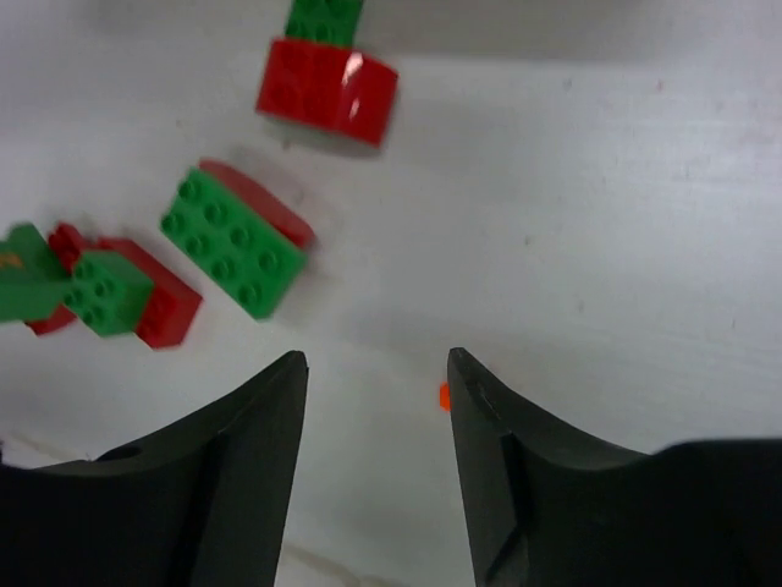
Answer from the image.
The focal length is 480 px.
fingertips to the green brick seen at (x=213, y=226) (cm) = 9
the red lego seen at (x=332, y=88) fingertip range (cm) = 11
the long green lego seen at (x=33, y=280) separation from fingertips (cm) = 21
